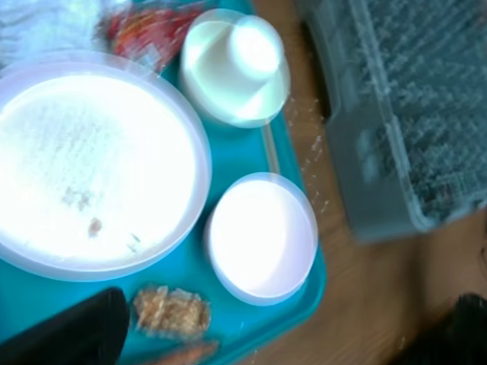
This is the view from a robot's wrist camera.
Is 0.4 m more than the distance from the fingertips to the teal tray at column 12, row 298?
Yes

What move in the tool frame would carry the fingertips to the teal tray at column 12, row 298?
0.205 m to the left / 0.111 m down / 0.114 m forward

